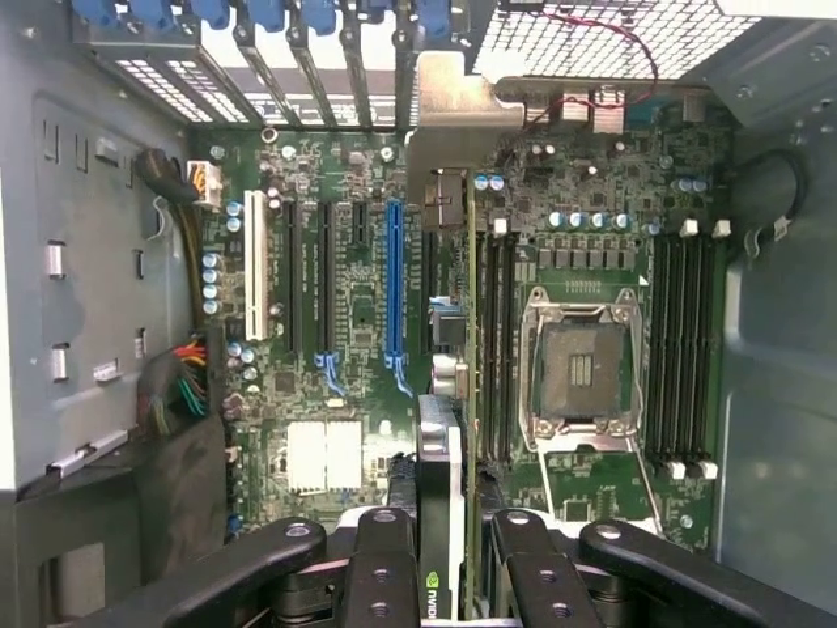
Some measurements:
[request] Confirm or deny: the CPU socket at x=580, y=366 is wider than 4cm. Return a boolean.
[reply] True
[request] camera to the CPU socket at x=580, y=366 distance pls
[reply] 32.0cm.
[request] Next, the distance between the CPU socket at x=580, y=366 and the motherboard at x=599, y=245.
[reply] 7.6cm.
